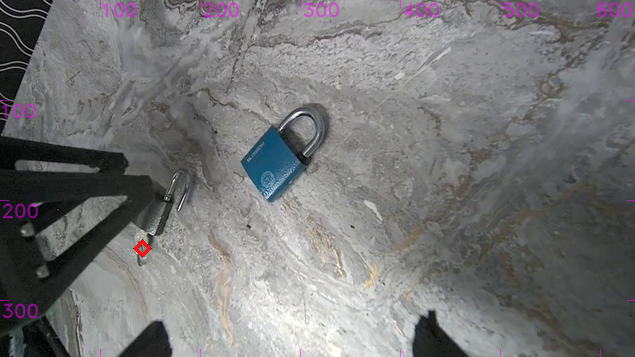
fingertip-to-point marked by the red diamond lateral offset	left: 127 mm
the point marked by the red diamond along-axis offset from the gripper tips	150 mm
